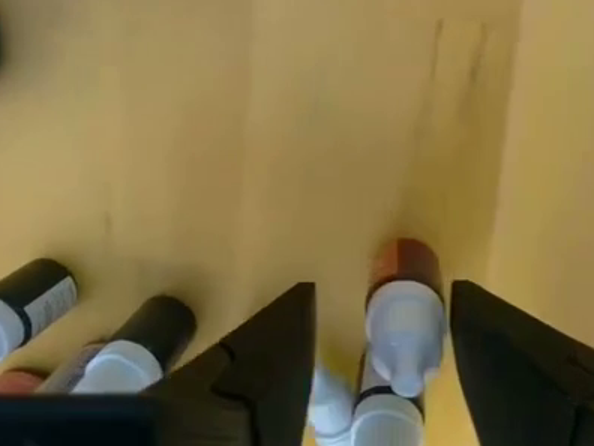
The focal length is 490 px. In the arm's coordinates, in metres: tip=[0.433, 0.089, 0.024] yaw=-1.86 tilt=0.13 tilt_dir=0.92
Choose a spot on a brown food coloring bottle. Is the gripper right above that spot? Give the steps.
Brown food coloring bottle: at (402, 314)
Spot straight below the gripper: (387, 305)
Offset right in the picture ≈ 0.004 m
Offset up in the picture ≈ 0.004 m
Picture right, in the arm's axes = (cos(yaw), sin(yaw)) = (cos(-1.86), sin(-1.86)) = (-0.285, -0.958)
Picture up, in the arm's axes = (-sin(yaw), cos(yaw)) = (0.958, -0.285)
Move = offset right × picture right + offset up × picture up = 0.004 × (-0.285, -0.958) + 0.004 × (0.958, -0.285) = (0.003, -0.005) m
New position = tip + move = (0.433, 0.089) + (0.003, -0.005) = (0.436, 0.084) m
Distance to move = √(0.003² + (-0.005)²) = 0.006 m
Lined up (within 0.02 m)? 0.006 < 0.02, so yes
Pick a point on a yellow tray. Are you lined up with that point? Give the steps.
Yellow tray: at (354, 126)
Spot straight below the gripper: (387, 305)
Offset right in the picture ≈ -0.010 m
Offset up in the picture ≈ 0.037 m
Picture right, in the arm's axes = (cos(yaw), sin(yaw)) = (cos(-1.86), sin(-1.86)) = (-0.285, -0.958)
Picture up, in the arm's axes = (-sin(yaw), cos(yaw)) = (0.958, -0.285)
Move = offset right × picture right + offset up × picture up = -0.010 × (-0.285, -0.958) + 0.037 × (0.958, -0.285) = (0.038, -0.001) m
New position = tip + move = (0.433, 0.089) + (0.038, -0.001) = (0.471, 0.088) m
Distance to move = √(0.038² + (-0.001)²) = 0.038 m
Lined up (within 0.02 m)? 0.038 ≥ 0.02, so no
